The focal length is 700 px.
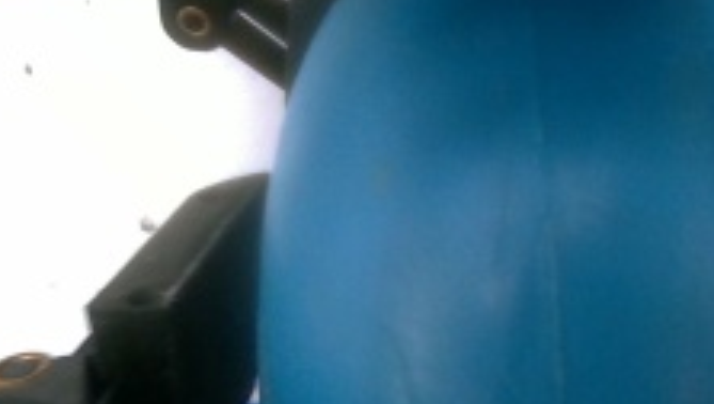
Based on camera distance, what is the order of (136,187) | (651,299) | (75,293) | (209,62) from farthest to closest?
(75,293), (136,187), (209,62), (651,299)

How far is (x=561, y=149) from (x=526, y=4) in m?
0.015

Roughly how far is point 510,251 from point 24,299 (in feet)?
1.024

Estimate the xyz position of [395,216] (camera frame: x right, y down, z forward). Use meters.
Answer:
(0.004, 0.001, 0.064)

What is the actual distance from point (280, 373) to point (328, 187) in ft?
0.064

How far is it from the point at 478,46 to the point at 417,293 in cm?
2.4

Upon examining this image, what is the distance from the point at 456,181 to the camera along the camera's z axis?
0.205 feet

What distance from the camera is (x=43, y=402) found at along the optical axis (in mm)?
69

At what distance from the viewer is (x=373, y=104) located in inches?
2.66

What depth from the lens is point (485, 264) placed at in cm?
6.1

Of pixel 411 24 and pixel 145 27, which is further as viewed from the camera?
pixel 145 27

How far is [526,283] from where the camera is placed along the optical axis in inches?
2.36

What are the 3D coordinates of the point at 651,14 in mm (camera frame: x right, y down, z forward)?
(28, -18, 64)

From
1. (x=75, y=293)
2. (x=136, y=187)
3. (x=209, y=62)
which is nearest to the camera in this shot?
(x=209, y=62)

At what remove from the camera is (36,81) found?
0.288 m

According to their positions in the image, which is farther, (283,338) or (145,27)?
(145,27)

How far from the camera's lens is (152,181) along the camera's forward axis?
0.292 metres

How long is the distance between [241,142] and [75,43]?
0.243 feet

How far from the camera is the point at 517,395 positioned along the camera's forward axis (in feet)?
0.196

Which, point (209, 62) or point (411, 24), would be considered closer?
point (411, 24)

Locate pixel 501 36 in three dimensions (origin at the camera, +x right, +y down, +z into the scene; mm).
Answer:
(14, -16, 64)

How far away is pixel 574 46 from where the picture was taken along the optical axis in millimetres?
63
